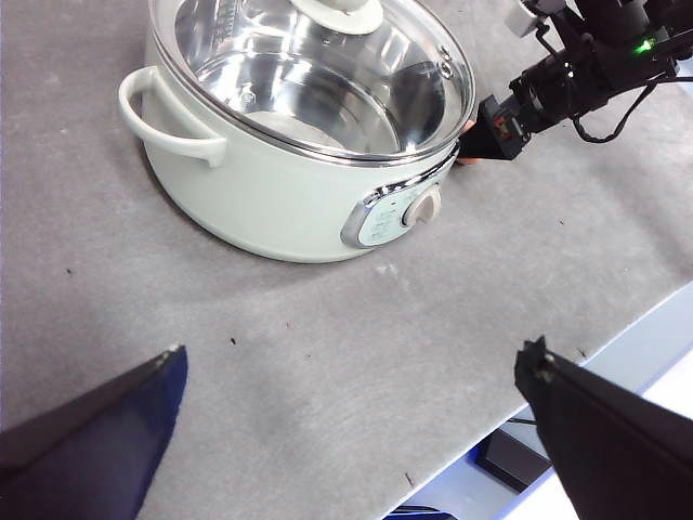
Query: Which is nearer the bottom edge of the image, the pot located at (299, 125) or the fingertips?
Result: the fingertips
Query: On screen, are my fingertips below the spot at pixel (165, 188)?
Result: yes
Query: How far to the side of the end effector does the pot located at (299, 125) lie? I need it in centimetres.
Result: left: 5.5 cm
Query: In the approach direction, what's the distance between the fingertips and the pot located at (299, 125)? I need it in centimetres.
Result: ~39.1 cm
